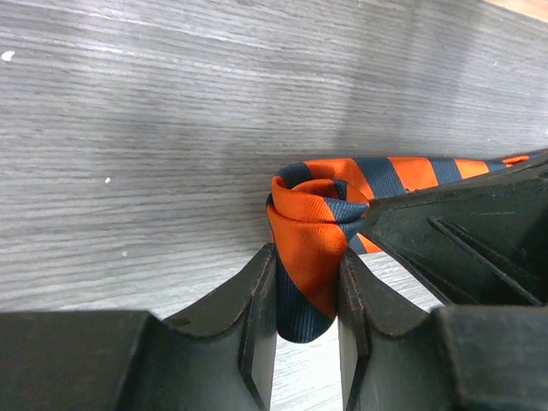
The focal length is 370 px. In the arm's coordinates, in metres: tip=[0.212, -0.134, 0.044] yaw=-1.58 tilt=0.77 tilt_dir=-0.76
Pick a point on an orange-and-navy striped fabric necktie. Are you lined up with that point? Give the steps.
Orange-and-navy striped fabric necktie: at (306, 231)
Spot straight below the gripper: (268, 225)
Error right in the image ≈ -0.015 m (as if seen from straight overhead; perspective puts the point's pixel right of the landing spot)
Error up in the image ≈ 0.021 m
Image right, in the arm's axes = (cos(yaw), sin(yaw)) = (cos(-1.58), sin(-1.58)) = (-0.009, -1.000)
Image up, in the arm's axes = (-sin(yaw), cos(yaw)) = (1.000, -0.009)
Move = error right * image right + error up * image up = -0.015 * (-0.009, -1.000) + 0.021 * (1.000, -0.009) = (0.021, 0.015) m
New position = tip + move = (0.212, -0.134) + (0.021, 0.015) = (0.233, -0.119) m
Distance to move = sqrt(0.021^2 + 0.015^2) = 0.026 m
Lined up (within 0.02 m)? 0.026 >= 0.02, so no
